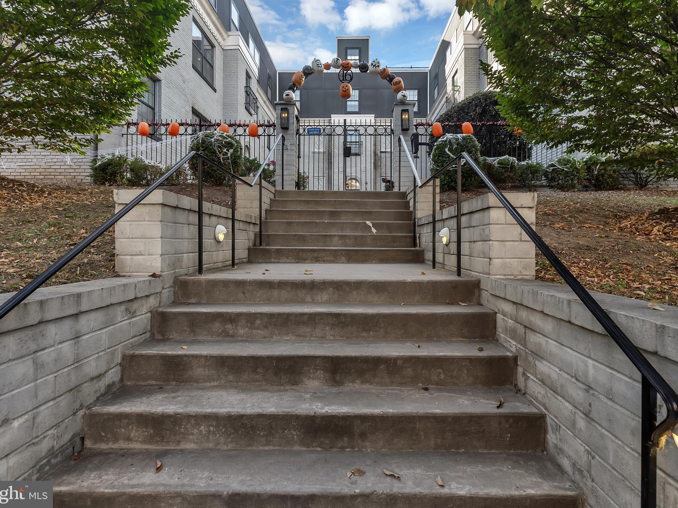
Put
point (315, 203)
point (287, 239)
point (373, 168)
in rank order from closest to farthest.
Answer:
point (287, 239) → point (315, 203) → point (373, 168)

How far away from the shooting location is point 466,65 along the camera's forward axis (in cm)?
1582

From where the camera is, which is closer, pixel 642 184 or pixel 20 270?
pixel 20 270

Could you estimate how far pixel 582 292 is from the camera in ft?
4.76

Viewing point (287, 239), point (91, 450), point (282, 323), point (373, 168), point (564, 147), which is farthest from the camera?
point (373, 168)

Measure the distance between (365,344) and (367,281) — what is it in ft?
2.20

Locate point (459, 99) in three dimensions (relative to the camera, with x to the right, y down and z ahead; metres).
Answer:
(5.78, -7.41, 16.42)

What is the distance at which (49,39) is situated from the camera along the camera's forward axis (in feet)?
16.1

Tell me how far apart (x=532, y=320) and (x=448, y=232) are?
1.61 meters

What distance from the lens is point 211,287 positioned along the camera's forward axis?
115 inches

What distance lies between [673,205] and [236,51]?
15.7 meters

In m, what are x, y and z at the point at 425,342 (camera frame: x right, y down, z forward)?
(0.61, 0.62, 2.42)

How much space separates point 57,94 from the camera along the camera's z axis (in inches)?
214

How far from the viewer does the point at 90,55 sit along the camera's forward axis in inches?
209

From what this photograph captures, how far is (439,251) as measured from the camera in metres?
3.89

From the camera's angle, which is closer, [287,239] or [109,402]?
[109,402]

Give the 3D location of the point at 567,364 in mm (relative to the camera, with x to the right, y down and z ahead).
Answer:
(1137, 551, 1689)

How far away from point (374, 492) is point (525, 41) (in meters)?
5.19

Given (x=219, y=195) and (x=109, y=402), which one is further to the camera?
(x=219, y=195)

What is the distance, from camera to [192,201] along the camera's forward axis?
123 inches

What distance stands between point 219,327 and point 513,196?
2.44 metres

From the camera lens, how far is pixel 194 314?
99.9 inches

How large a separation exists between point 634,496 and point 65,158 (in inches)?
410
